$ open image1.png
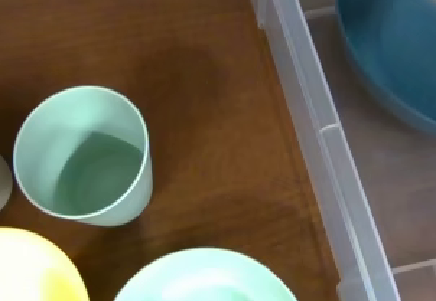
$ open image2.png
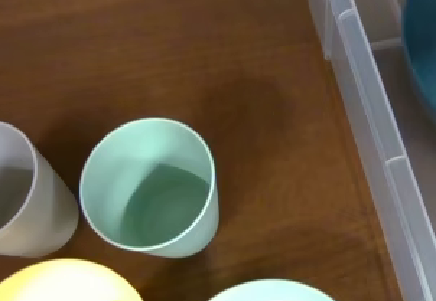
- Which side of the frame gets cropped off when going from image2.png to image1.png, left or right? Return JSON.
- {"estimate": "left"}
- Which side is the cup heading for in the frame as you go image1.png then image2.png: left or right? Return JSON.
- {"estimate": "right"}
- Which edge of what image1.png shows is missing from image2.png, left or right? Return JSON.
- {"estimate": "right"}
